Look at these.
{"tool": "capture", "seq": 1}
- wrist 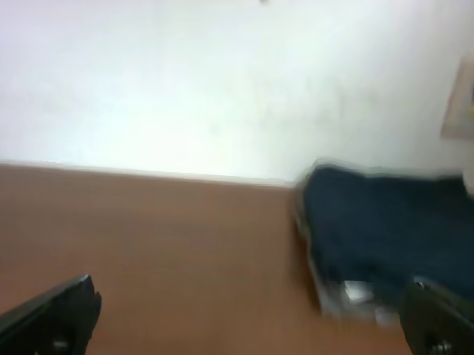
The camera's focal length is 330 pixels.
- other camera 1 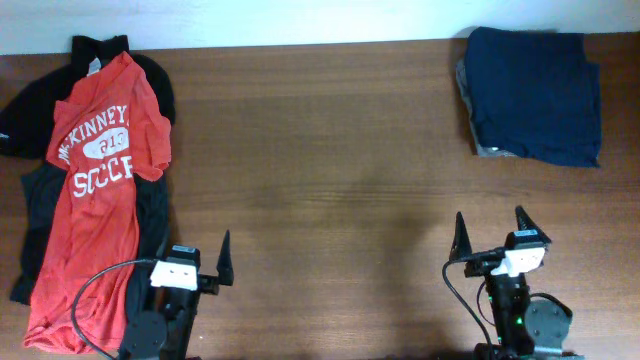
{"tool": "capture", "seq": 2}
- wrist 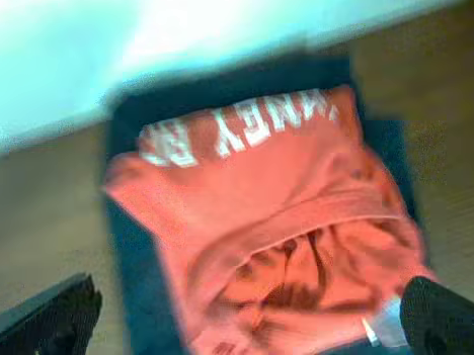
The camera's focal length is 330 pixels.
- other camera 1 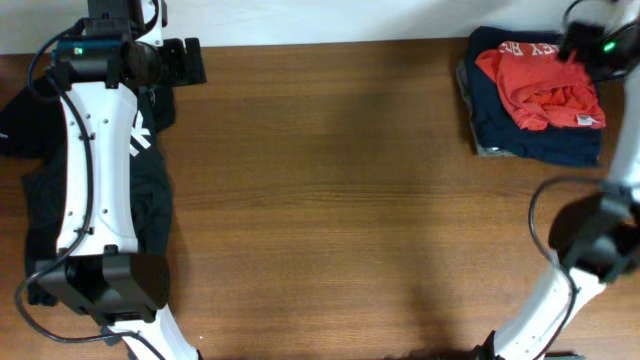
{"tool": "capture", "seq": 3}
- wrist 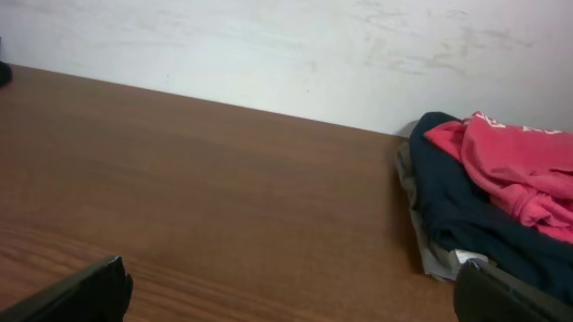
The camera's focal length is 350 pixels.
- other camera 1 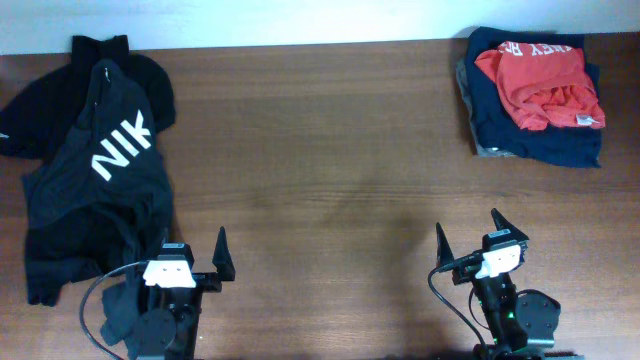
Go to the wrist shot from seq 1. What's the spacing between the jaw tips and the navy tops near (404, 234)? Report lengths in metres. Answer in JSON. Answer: {"answer_m": 0.372}
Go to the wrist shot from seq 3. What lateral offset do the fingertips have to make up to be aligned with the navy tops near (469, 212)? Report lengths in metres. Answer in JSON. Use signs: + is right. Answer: {"right_m": 0.162}
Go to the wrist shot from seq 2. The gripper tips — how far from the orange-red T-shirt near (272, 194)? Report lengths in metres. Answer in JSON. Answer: {"answer_m": 0.169}
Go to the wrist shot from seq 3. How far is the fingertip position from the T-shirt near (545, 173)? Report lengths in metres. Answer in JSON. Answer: {"answer_m": 0.356}
